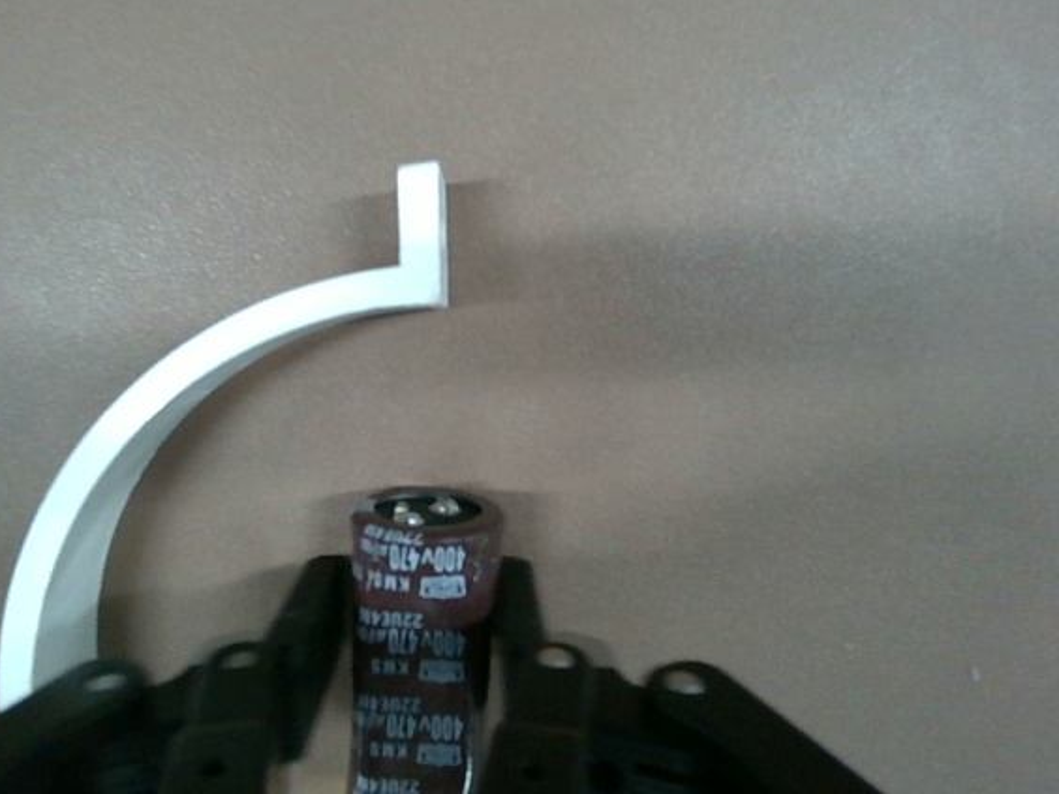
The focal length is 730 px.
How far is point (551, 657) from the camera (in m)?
0.119
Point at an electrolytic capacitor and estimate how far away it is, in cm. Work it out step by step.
Position in the image: (421, 616)
Opposite edges: (353, 639), (488, 640)
Size in pixels = √((488 - 353)² + (640 - 639)²) = 135 px
True size ≈ 2.5 cm
Depth = focal length · true size / size in pixels = 730 · 2.5 / 135 = 13.5 cm
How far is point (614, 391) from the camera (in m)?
0.154
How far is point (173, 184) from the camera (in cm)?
14.9
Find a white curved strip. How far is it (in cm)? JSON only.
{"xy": [184, 376], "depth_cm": 12.9}
